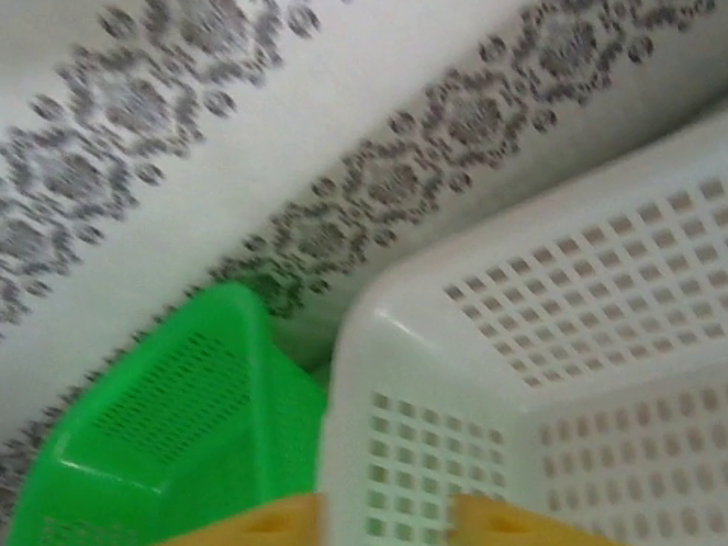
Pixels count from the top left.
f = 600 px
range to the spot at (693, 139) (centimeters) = 19
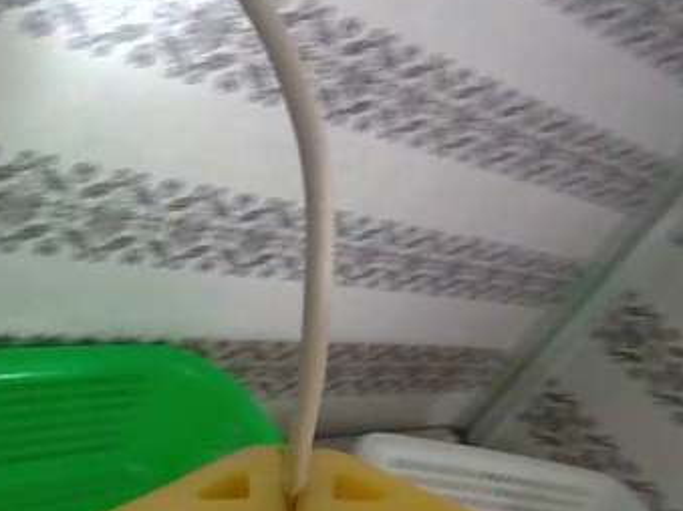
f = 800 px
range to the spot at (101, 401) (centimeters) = 55
